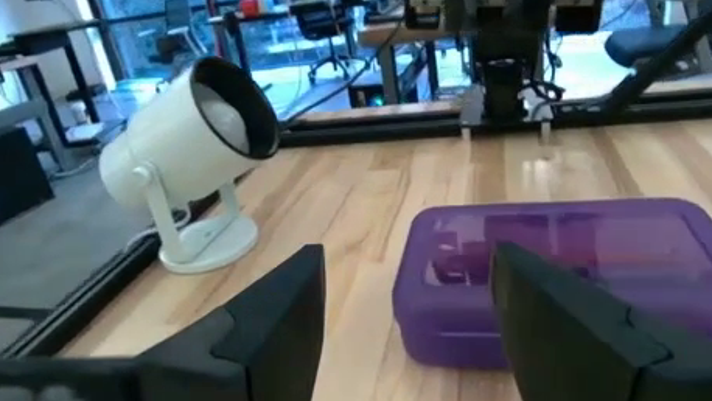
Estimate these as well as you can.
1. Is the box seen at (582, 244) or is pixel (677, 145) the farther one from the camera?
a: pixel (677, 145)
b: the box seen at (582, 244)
a
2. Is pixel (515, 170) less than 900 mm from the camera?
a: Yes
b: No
a
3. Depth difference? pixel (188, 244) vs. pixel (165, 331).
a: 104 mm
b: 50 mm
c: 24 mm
a
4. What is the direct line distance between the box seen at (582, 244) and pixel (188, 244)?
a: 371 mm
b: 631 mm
a
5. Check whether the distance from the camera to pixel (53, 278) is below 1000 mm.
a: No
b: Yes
a
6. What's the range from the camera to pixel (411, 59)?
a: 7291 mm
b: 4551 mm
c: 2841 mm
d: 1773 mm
c
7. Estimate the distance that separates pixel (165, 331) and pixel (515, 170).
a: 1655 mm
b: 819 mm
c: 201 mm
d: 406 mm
d
